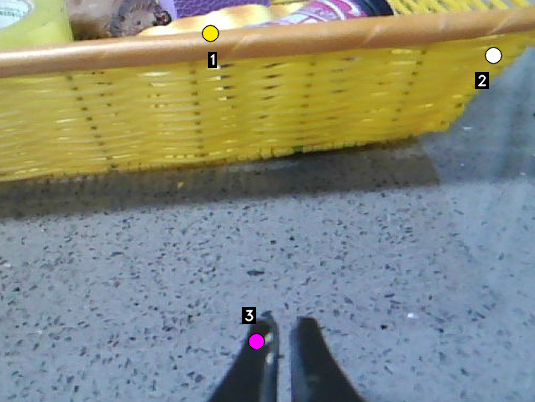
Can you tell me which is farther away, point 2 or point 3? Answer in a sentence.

That would be point 2.

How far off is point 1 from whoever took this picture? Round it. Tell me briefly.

About 18 cm.

